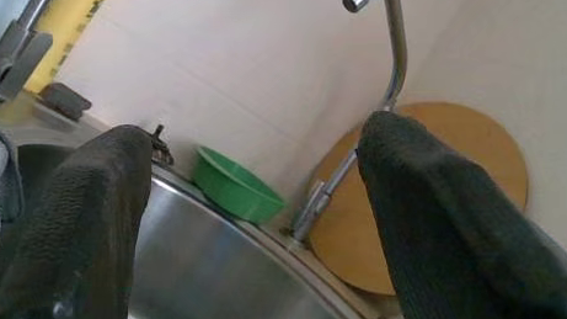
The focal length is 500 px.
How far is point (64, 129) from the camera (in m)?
0.519
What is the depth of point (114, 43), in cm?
60.8
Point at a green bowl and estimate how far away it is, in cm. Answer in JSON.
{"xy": [225, 180], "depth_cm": 59.0}
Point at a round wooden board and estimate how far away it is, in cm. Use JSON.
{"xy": [447, 122], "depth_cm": 68.7}
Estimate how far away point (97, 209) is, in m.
0.065
